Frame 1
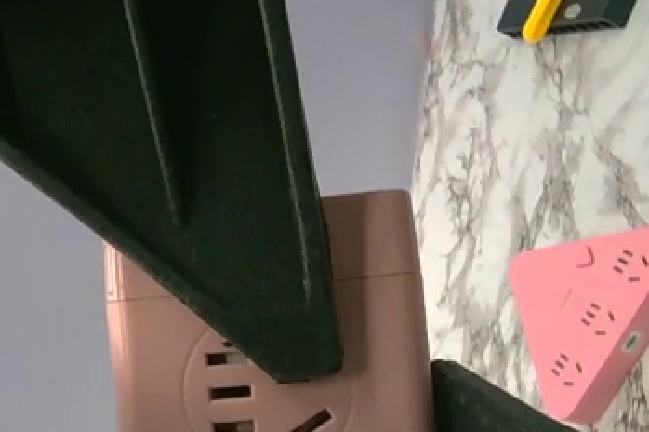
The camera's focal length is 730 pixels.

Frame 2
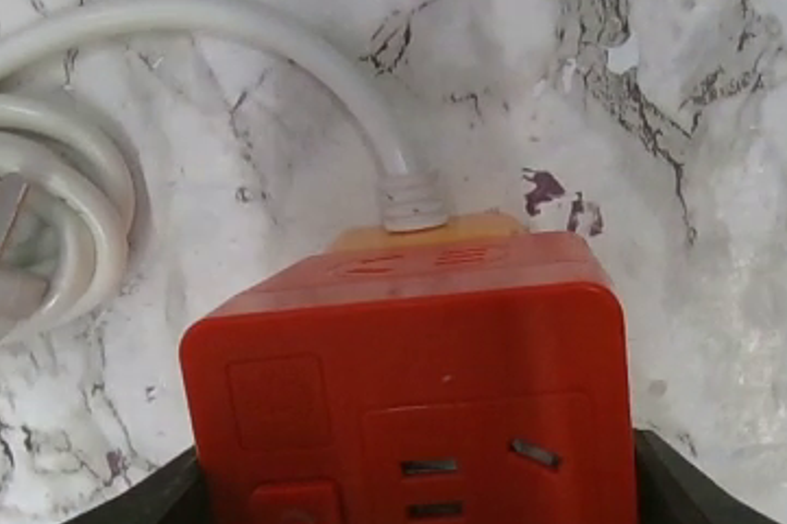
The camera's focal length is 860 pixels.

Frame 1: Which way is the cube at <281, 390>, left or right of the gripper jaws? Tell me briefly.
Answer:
The side of the gripper that the cube at <281, 390> is on is the right.
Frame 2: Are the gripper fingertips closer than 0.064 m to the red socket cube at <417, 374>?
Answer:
Yes
